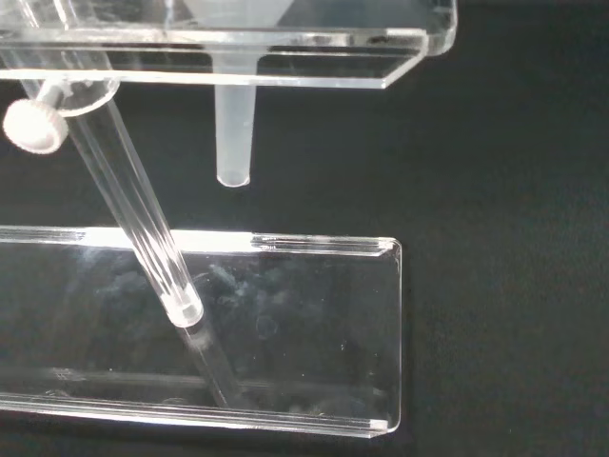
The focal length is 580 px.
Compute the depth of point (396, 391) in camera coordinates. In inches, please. 9.7 in
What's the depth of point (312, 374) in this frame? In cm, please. 25.4 cm
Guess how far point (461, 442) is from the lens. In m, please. 0.234 m
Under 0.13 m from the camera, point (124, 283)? no
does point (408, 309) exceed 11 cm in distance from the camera yes
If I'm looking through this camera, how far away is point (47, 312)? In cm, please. 28.3 cm
